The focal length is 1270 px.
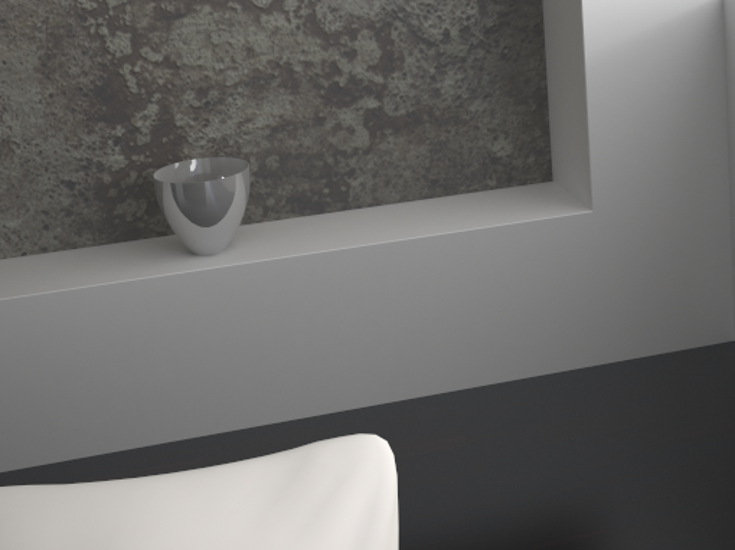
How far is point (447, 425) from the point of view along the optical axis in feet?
9.60

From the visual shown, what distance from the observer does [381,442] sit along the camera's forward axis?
1.16 meters

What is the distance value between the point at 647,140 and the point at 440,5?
603 mm

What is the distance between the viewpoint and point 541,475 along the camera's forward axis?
268 cm

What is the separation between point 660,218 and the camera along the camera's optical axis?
305 centimetres

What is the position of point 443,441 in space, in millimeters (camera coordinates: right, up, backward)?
(166, -352, -2861)

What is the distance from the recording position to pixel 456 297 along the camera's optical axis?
3.01 m

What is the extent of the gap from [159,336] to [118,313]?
4.1 inches

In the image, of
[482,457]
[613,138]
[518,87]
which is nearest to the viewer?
[482,457]

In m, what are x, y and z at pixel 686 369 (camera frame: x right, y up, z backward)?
(0.76, -0.22, -3.07)

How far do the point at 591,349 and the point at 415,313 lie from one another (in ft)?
1.49

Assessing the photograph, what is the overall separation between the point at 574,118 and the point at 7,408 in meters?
1.43

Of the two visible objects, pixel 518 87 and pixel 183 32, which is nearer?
pixel 183 32

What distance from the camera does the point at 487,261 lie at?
3.00m

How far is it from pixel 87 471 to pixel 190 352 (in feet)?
1.06

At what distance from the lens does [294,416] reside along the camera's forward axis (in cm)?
302

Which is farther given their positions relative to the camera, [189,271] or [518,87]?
[518,87]

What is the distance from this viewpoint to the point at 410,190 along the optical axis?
3.20 meters

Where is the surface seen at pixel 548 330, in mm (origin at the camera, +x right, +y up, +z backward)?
(432, -130, -3084)

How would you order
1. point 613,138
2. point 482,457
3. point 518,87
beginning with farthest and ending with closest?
point 518,87 > point 613,138 > point 482,457

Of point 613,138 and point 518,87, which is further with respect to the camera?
point 518,87

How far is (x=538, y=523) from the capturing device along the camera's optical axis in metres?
2.52

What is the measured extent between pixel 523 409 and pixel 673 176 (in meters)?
0.65
